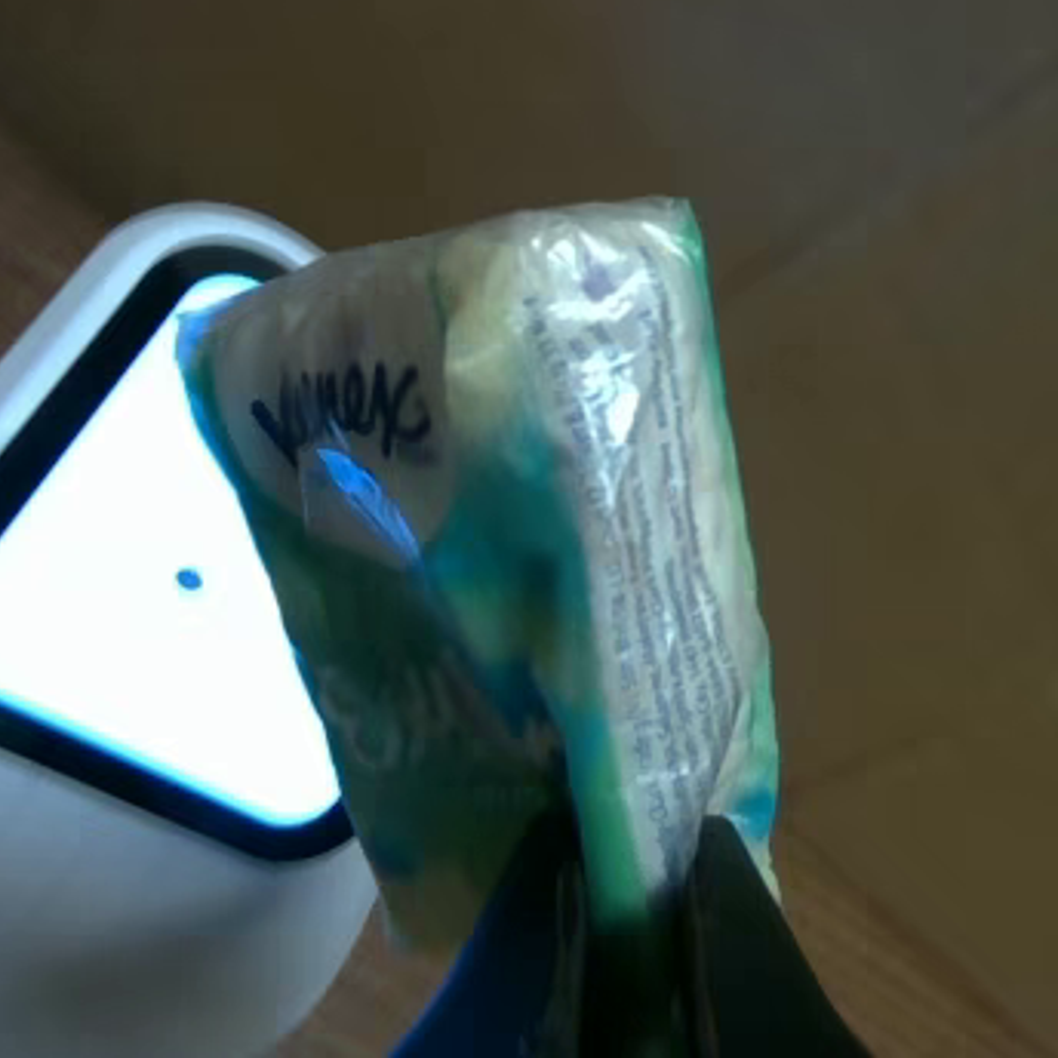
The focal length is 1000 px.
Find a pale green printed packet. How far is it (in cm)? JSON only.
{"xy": [456, 385], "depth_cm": 7.2}
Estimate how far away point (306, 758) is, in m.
0.150
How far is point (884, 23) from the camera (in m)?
0.193
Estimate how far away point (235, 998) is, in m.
0.145
